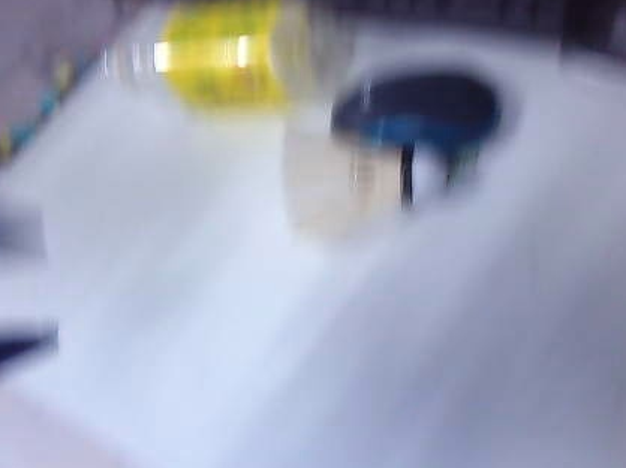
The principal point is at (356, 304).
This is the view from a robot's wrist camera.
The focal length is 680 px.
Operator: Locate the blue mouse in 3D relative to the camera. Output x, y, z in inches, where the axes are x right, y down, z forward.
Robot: (1.8, -4.0, 14.1)
